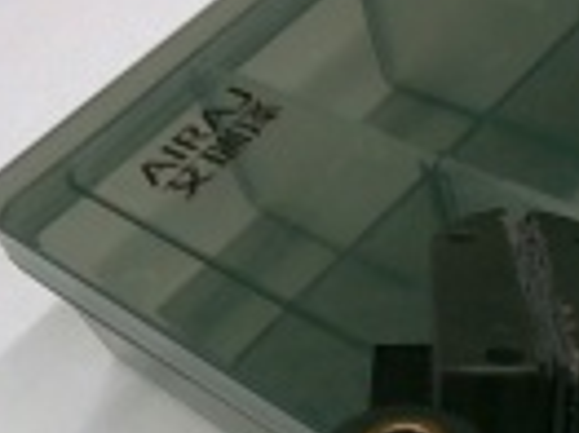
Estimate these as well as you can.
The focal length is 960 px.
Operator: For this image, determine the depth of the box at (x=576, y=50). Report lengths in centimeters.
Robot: About 17.6 cm from the camera.
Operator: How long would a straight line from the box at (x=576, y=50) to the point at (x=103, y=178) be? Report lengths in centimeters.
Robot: Just about 9.0 cm.
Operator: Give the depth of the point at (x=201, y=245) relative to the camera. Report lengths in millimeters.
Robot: Somewhere near 162 mm.
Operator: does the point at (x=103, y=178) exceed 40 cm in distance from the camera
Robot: nope
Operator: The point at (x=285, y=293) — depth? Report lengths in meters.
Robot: It's about 0.147 m away.
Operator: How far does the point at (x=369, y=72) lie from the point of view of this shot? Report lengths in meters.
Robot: It's about 0.236 m away.
